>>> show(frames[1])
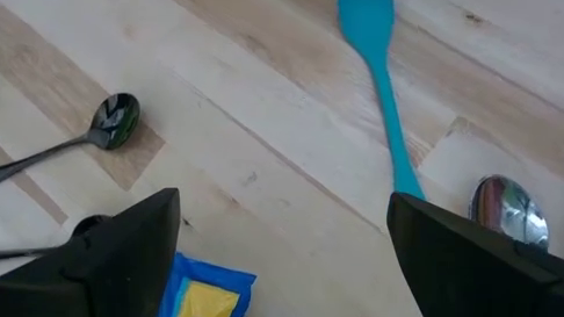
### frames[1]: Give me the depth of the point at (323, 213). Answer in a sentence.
Along the camera's viewing axis, the point at (323, 213) is 24.7 centimetres out.

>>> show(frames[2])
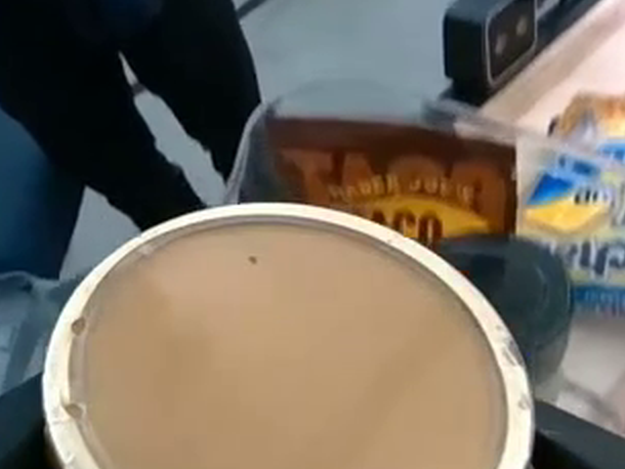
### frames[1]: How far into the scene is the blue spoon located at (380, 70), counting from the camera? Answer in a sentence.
The depth at the blue spoon located at (380, 70) is 24.9 centimetres.

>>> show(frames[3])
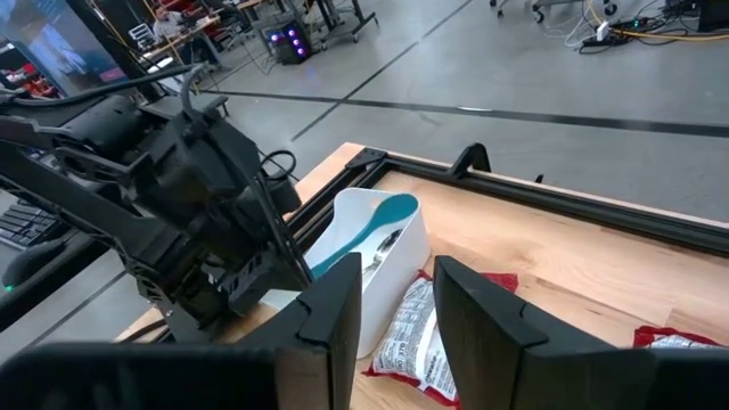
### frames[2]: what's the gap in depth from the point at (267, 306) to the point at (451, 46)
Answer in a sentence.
From the camera, the point at (451, 46) is more distant than the point at (267, 306) by 29.6 centimetres.

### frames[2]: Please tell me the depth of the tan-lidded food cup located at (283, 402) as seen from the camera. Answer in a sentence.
The distance from the camera to the tan-lidded food cup located at (283, 402) is 8.0 centimetres.

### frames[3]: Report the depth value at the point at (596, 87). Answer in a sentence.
The camera is separated from the point at (596, 87) by 214.6 centimetres.

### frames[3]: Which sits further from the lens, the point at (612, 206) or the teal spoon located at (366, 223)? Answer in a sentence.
Checking the teal spoon located at (366, 223) against the point at (612, 206), the farther from the camera turns out to be the teal spoon located at (366, 223).

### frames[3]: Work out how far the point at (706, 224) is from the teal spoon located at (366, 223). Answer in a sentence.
The point at (706, 224) and the teal spoon located at (366, 223) sit about 37.4 centimetres from each other.

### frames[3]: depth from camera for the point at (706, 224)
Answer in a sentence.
The point at (706, 224) is at a depth of 35.8 centimetres.

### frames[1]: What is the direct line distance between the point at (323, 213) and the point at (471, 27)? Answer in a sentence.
Measured point to point, the point at (323, 213) and the point at (471, 27) are 15.4 centimetres apart.

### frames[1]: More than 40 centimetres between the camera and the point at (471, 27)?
No

